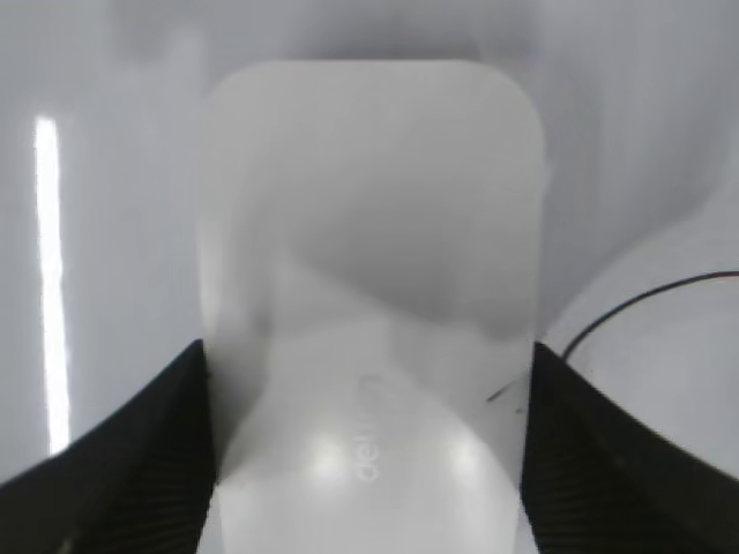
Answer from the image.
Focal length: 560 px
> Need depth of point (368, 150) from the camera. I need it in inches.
Point (368, 150) is at a depth of 3.8 in.
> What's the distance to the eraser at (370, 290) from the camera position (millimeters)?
The camera is separated from the eraser at (370, 290) by 100 mm.
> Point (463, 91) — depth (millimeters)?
Seen from the camera, point (463, 91) lies at a depth of 94 mm.
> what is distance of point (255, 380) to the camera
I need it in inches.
From the lens, point (255, 380) is about 4.1 in away.
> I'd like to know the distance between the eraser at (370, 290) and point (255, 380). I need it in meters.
The straight-line distance between the eraser at (370, 290) and point (255, 380) is 0.027 m.
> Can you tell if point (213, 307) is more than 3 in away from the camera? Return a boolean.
True
